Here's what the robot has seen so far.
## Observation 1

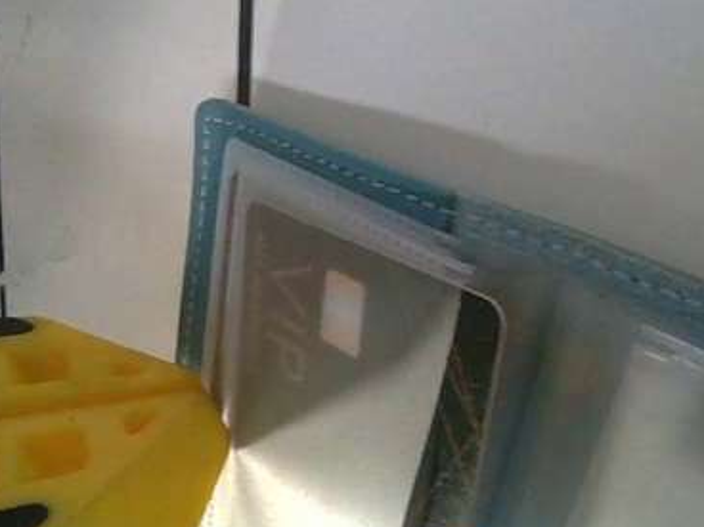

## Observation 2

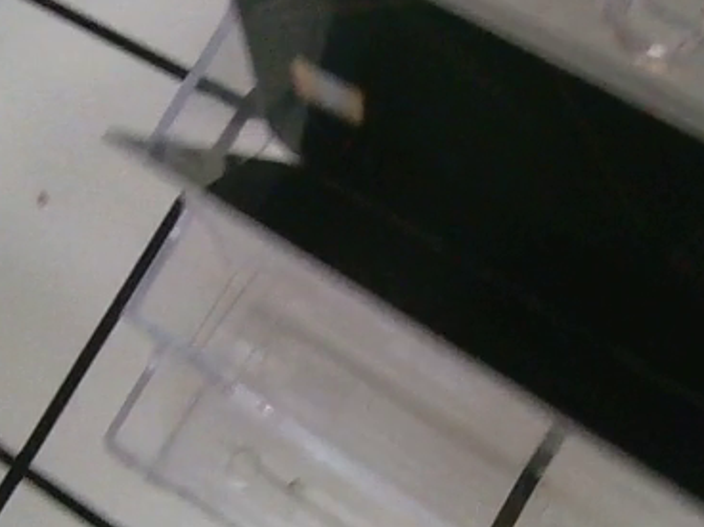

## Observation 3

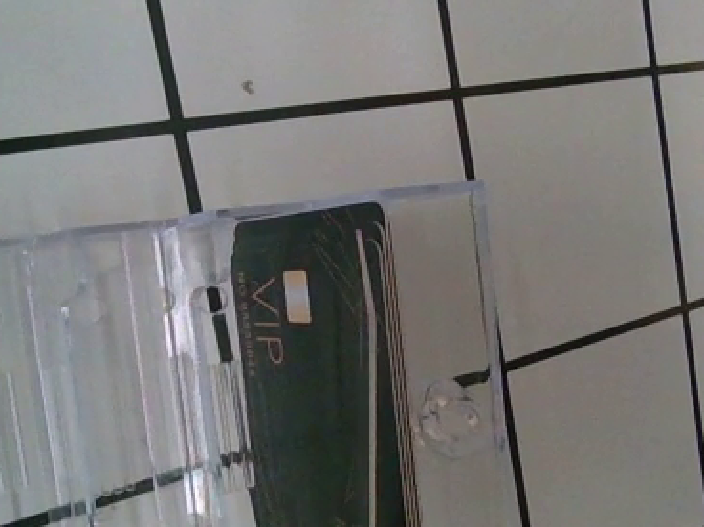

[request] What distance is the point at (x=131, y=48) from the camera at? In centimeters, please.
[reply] 21.5 centimetres.
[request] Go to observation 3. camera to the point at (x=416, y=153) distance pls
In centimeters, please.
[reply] 25.8 centimetres.
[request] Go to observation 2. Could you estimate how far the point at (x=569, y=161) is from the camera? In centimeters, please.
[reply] 8.4 centimetres.
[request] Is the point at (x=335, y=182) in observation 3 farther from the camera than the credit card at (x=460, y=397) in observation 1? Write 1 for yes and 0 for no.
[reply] 1
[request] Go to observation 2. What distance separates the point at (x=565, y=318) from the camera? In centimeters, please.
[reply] 11.5 centimetres.
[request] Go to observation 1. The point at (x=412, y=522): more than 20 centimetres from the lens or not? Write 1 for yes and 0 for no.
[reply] 0
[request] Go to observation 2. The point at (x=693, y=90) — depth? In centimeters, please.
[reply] 16.9 centimetres.
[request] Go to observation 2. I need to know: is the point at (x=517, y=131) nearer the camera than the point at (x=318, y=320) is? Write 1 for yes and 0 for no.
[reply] 1
